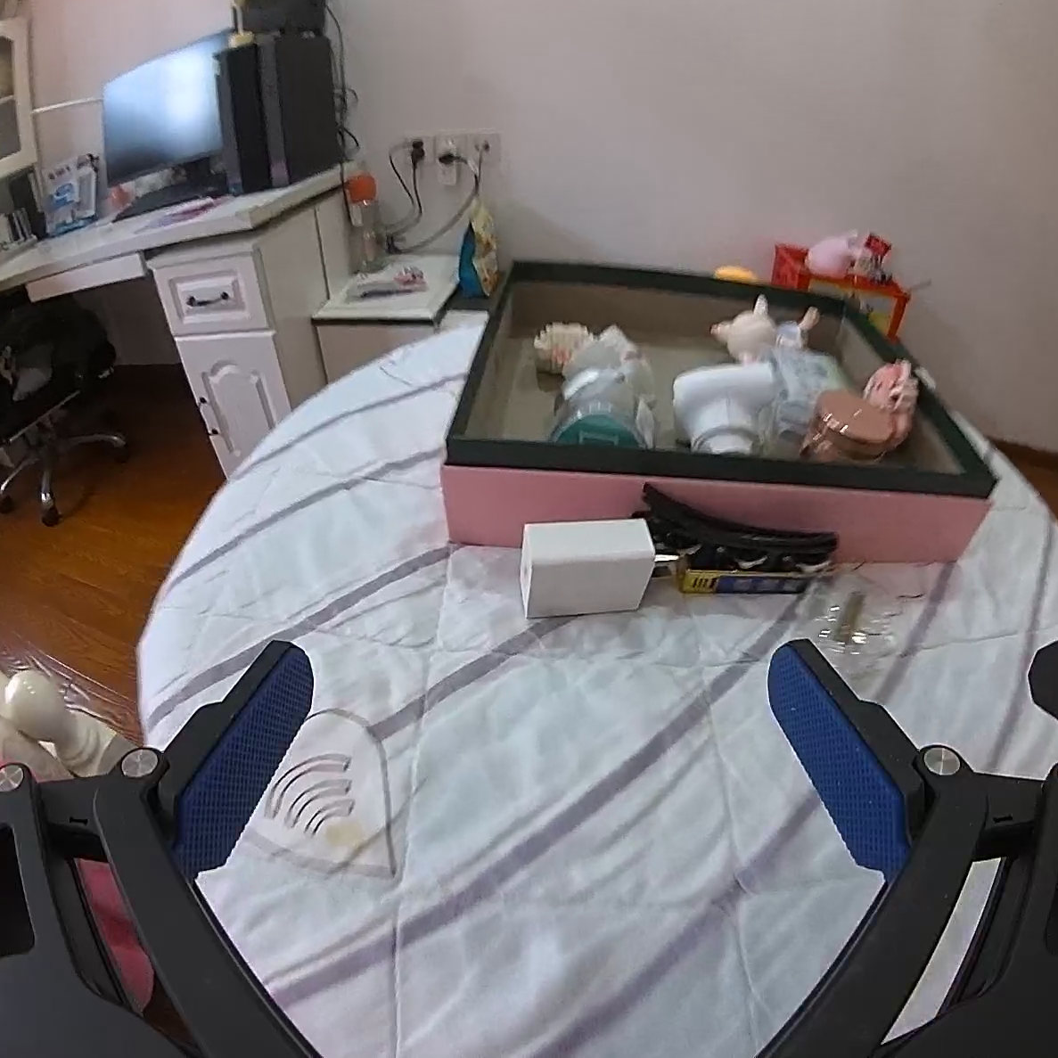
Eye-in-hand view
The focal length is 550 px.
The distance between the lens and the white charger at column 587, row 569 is 20.9 centimetres.
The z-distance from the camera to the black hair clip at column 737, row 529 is 22.5 centimetres.
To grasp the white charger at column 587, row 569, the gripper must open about 5.2 centimetres.
